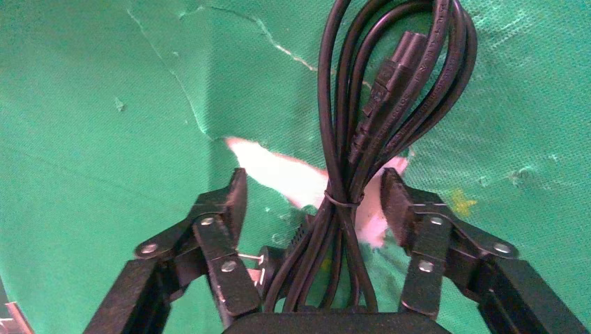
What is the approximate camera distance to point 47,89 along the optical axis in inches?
6.59

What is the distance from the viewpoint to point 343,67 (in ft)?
0.388

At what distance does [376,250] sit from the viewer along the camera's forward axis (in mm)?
153

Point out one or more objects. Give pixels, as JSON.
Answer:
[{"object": "power cord", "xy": [363, 131]}, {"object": "green cloth", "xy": [104, 138]}]

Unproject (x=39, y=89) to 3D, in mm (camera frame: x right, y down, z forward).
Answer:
(-144, -46, 169)

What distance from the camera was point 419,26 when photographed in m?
0.113

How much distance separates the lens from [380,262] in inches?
6.08

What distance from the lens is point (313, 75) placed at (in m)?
0.130

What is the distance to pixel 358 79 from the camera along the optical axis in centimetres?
12.0

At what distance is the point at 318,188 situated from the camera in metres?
0.149

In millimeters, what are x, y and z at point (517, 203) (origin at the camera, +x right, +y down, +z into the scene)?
(92, 14, 125)
